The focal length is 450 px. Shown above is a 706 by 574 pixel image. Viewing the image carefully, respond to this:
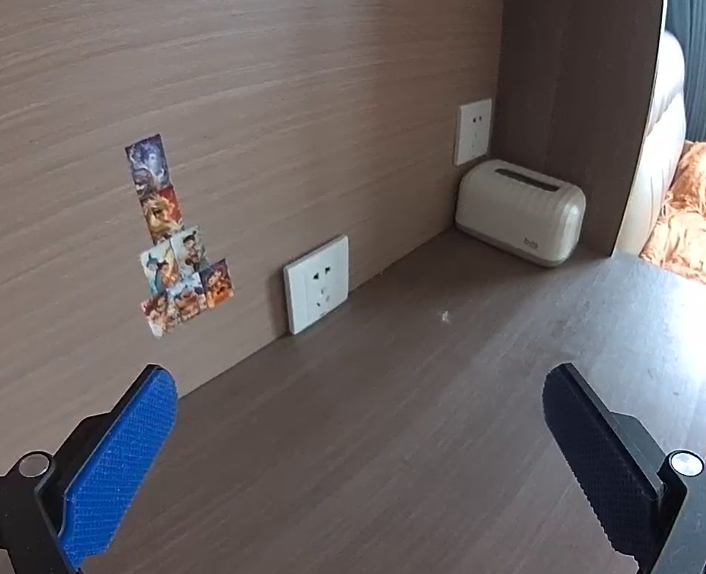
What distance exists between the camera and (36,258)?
0.248 metres

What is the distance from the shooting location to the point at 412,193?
1.783ft

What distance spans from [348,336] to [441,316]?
0.353ft

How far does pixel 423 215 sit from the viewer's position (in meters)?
0.585

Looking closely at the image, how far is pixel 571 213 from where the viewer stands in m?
0.525

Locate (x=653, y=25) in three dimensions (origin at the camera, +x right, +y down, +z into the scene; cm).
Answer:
(37.1, -31.1, 39.3)

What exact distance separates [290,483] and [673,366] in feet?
1.378

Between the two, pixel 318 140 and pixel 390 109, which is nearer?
pixel 318 140

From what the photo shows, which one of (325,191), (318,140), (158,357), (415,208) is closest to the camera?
(158,357)

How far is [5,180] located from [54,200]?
0.126ft

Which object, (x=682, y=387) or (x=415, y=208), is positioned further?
(x=415, y=208)

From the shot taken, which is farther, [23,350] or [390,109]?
[390,109]

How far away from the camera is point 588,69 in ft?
1.602

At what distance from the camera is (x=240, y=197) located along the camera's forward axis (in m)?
0.359

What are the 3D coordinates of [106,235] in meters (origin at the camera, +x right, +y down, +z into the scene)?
(-0.173, -0.033, 0.284)

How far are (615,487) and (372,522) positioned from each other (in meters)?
0.275

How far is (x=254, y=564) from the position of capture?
0.914 ft

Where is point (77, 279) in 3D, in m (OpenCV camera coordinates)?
(-0.195, -0.002, 0.278)

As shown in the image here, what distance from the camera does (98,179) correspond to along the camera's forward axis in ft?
0.856

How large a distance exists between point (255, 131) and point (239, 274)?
12.9 cm

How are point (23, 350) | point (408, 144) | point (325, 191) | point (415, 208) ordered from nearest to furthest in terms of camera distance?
point (23, 350), point (325, 191), point (408, 144), point (415, 208)

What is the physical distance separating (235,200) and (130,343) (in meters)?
0.147

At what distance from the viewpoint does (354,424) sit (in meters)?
0.385
